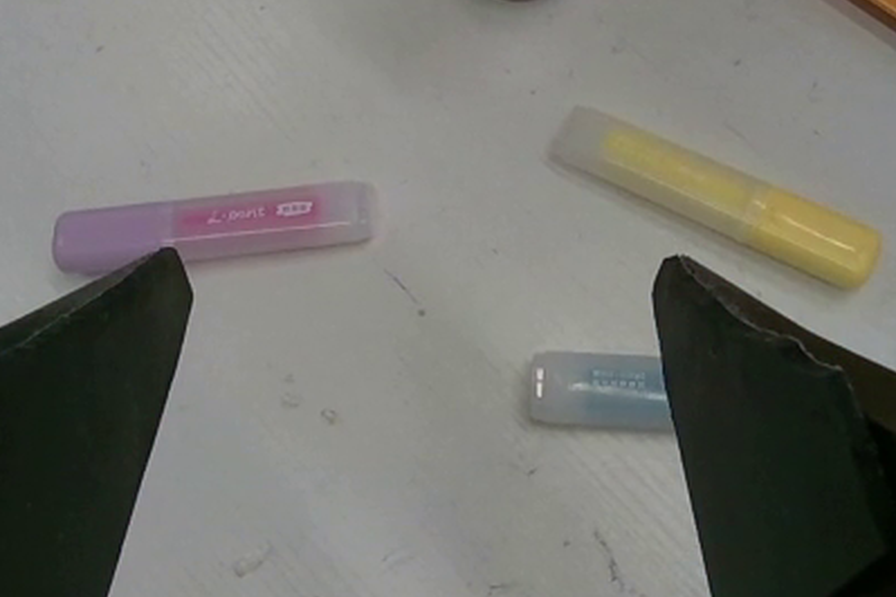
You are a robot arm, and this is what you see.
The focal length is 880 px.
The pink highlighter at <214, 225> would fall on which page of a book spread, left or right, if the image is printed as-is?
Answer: Left.
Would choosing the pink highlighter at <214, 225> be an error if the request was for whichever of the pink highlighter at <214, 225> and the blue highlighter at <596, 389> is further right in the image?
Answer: Yes.
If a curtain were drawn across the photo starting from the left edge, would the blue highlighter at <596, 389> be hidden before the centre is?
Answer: No.
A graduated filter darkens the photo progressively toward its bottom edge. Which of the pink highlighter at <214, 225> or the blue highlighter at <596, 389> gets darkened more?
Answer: The blue highlighter.
